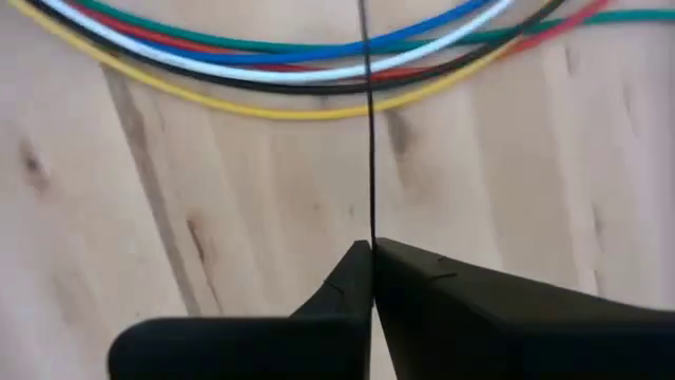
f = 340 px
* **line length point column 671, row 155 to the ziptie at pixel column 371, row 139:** 161 mm
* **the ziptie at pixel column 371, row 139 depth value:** 175 mm
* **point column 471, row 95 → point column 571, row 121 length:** 55 mm
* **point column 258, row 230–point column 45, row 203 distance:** 112 mm
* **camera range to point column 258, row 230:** 182 mm
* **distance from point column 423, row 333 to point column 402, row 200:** 119 mm
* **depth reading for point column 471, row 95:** 175 mm
